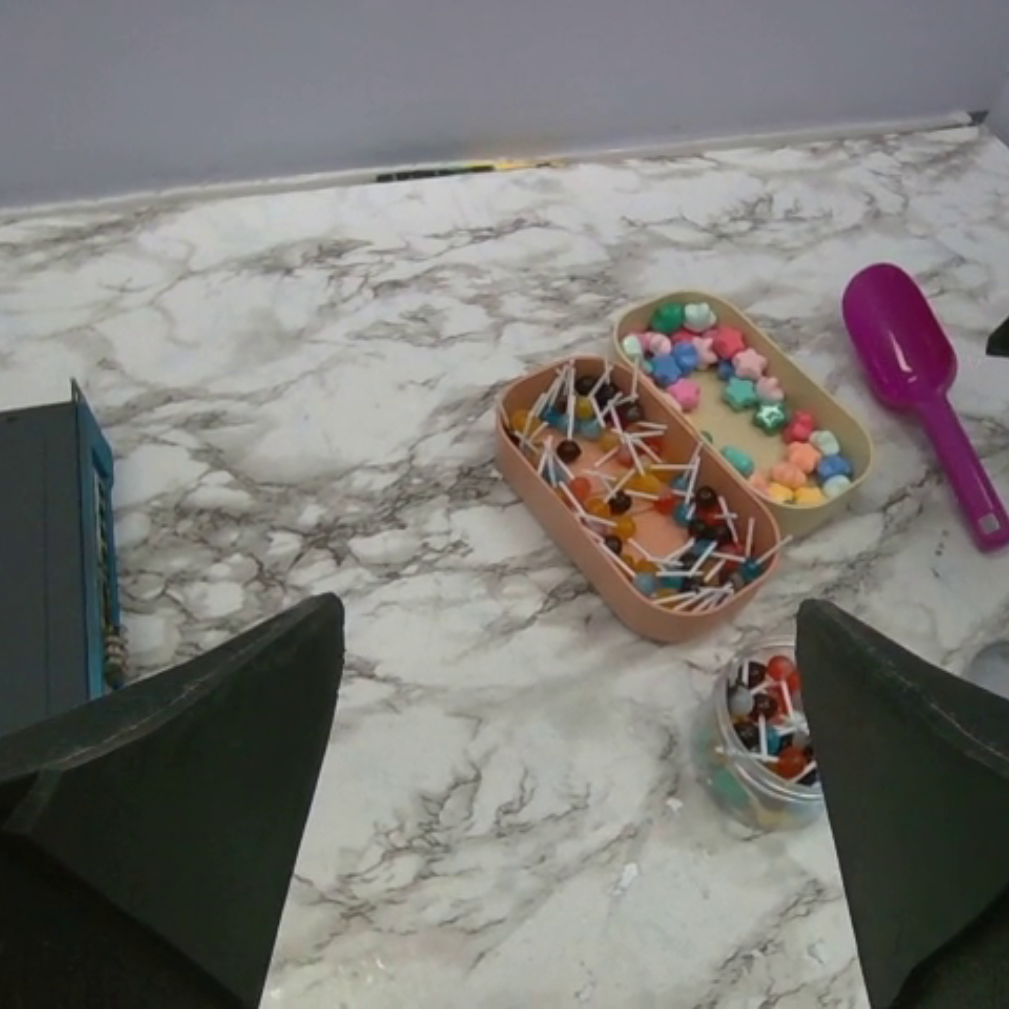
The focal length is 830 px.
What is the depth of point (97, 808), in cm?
7.7
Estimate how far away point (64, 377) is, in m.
0.507
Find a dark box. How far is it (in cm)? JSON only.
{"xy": [11, 568], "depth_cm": 38.7}
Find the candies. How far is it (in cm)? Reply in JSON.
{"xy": [747, 400], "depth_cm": 56.3}
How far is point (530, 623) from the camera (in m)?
0.462
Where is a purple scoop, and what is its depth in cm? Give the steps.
Position in the image: (925, 400)
Edge pixels: (862, 269), (1001, 547)
Size in pixels = √((1001 - 862)² + (547 - 269)²) = 311 px
Physical size ≈ 22.0 cm
Depth = focal length · physical size / size in pixels = 830 · 22.0 / 311 = 58.7 cm
